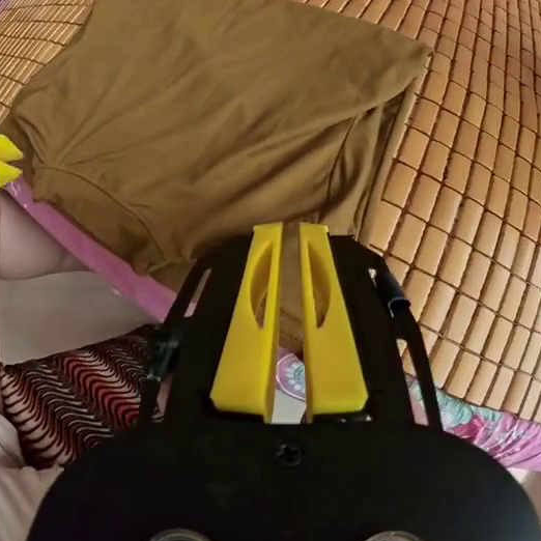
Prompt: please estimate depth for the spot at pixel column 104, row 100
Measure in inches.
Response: 10.6

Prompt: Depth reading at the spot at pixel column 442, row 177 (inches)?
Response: 9.4

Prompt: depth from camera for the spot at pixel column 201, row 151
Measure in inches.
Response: 10.1

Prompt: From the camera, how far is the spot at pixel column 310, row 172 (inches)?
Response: 9.6

